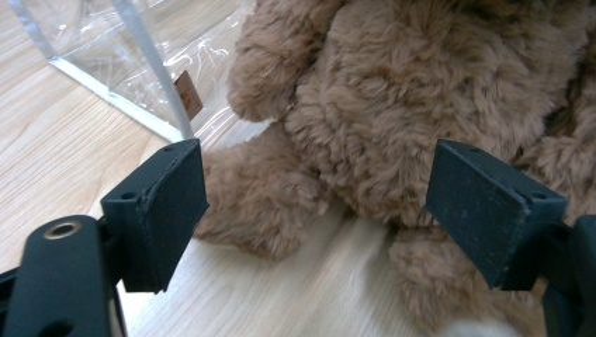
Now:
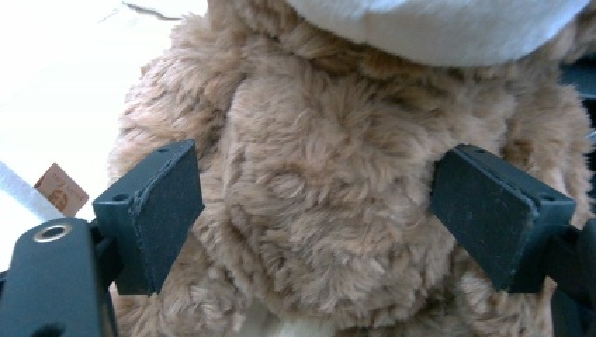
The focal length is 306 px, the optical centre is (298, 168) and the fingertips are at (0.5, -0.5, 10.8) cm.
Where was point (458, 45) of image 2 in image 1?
out of view
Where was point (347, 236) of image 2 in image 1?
[419, 131]
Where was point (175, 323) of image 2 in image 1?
[277, 194]
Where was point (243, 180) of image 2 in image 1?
[338, 85]
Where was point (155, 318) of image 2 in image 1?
[263, 187]
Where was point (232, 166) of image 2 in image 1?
[329, 74]
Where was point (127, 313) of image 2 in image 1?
[241, 181]
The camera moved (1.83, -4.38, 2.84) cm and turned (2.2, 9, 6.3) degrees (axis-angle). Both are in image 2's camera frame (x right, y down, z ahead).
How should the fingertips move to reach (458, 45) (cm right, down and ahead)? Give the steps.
Same point in image 1: out of view, so can't triangulate
Estimated depth ~ 9.6 cm
Right of the camera = (x - centre x) * depth / focal length = (458 - 298) * 9.6 / 306 = 5.0 cm
Down from the camera = (y - centre y) * depth / focal length = (45 - 168) * 9.6 / 306 = -3.9 cm
Offset = (right, down, depth) - fingertips = (5.0, -3.9, 9.6) - (0.5, -0.5, 10.8) = (4.5, -3.4, -1.2) cm
Between the fingers? no
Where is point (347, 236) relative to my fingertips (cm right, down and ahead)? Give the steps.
Same point in image 1: (419, 131)
Lens distortion: small
Corrected for the turn = (419, 131) rotated by (-2.2, -9, -6.3) degrees = (362, 134)
Disparity in y = 134 - 236 = -102 px
Pixels from centre = 134 - 168 = -34 px
Depth = (focal length * move down - pixels from centre * move ahead) / disparity = (306 * (-4.38) - (-34) * 2.84) / (-102) = (-1340.28 - (-96.56)) / (-102) = -1243.72 / (-102) = 12.2 cm
Right of the camera = (x - centre x) * depth / focal length = (347 - 298) * 12.2 / 306 = 2.0 cm
Down from the camera = (y - centre y) * depth / focal length = (236 - 168) * 12.2 / 306 = 2.7 cm
Offset = (right, down, depth) - fingertips = (2.0, 2.7, 12.2) - (0.5, -0.5, 10.8) = (1.5, 3.2, 1.4) cm
Between the fingers? no
